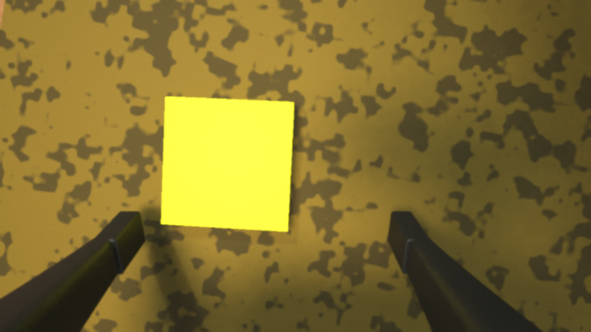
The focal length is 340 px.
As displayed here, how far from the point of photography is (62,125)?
0.489 ft

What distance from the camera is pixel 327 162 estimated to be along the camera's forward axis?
0.145 metres

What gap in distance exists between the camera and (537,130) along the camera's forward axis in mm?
141

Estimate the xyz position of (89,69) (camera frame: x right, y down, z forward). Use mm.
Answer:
(-91, -42, 148)

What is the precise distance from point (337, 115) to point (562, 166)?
0.096 m

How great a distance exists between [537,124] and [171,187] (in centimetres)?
15.6

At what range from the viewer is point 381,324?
14.7 centimetres

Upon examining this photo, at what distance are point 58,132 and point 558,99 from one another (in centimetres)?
21.5

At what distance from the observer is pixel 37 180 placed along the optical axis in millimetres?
150

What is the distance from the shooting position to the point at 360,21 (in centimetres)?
14.2

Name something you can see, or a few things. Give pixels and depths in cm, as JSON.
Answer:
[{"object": "tile", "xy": [227, 163], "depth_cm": 14.0}]

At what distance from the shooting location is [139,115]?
0.147m

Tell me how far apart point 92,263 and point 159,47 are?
0.092m

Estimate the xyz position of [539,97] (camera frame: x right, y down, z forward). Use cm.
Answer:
(10.2, -2.9, 14.0)

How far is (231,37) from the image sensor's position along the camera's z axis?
5.69 inches
